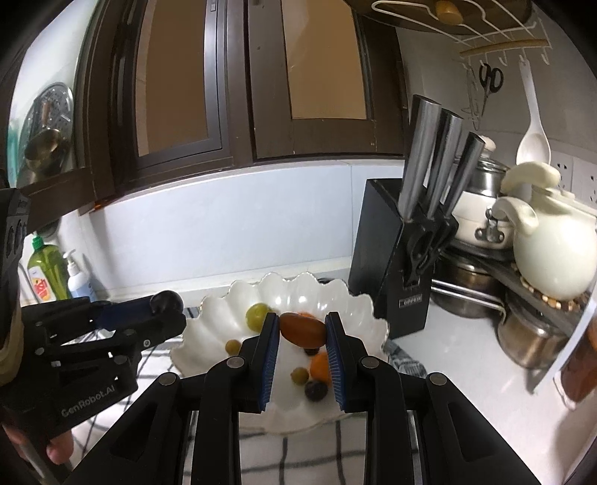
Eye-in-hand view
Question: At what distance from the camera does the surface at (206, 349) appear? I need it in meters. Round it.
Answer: 0.30 m

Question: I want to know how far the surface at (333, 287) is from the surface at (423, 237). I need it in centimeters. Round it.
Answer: 18 cm

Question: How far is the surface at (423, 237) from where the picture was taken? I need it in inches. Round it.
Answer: 9 in

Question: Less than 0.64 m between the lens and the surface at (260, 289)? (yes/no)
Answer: yes

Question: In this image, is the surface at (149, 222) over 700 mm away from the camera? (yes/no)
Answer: no

